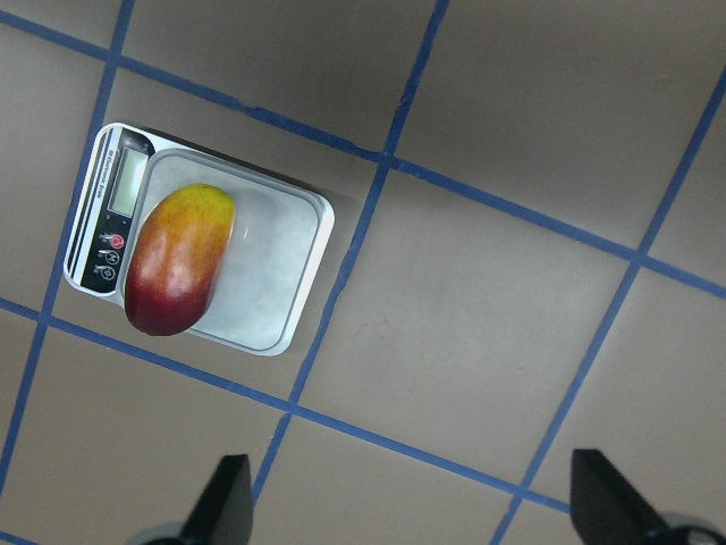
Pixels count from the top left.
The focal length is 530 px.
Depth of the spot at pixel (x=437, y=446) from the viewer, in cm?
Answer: Around 49.6 cm
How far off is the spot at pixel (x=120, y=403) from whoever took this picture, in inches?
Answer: Around 19.5 in
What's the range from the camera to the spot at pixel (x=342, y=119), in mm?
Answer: Around 441 mm
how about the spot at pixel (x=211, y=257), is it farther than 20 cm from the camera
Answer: Yes
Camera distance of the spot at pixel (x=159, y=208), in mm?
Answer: Around 381 mm
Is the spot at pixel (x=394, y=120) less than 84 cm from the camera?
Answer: Yes
